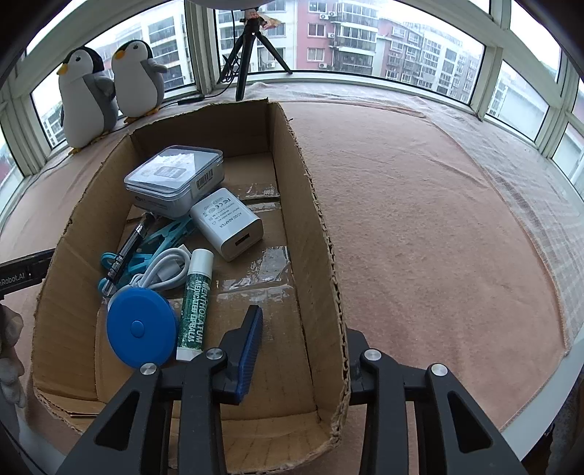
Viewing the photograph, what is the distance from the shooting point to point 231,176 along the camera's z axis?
0.679ft

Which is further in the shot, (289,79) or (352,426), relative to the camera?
(289,79)

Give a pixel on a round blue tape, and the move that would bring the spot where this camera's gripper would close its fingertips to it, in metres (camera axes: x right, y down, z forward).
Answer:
(141,329), offset (-0.089, 0.008, -0.025)

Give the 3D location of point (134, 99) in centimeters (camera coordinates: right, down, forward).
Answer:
(-36.6, -35.6, 33.1)

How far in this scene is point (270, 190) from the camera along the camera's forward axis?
19.3 cm

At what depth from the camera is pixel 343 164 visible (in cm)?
22.7

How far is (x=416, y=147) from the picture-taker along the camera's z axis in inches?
10.44

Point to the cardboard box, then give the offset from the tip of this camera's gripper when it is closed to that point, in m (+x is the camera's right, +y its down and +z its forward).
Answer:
[313, 205], offset (0.009, -0.059, -0.025)

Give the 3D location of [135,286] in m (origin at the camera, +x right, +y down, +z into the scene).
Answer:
(-0.103, 0.022, 0.120)

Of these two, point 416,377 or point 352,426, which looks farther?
point 352,426

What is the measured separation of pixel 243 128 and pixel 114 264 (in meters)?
0.179

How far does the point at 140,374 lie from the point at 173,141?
0.229 m

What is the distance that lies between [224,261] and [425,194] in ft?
0.685

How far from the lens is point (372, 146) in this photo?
0.839ft

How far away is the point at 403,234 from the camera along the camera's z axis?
0.174m

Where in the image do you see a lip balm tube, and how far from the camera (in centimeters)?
(195,307), 11.6 centimeters

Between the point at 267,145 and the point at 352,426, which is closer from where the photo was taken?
the point at 352,426

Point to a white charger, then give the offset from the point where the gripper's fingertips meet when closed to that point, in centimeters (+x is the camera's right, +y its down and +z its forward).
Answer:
(228,228), offset (-4.3, -5.2, 1.3)

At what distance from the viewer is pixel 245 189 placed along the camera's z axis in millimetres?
194

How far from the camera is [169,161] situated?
0.527 ft

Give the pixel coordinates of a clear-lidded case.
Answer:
(175, 179)

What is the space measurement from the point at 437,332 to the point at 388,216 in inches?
4.21
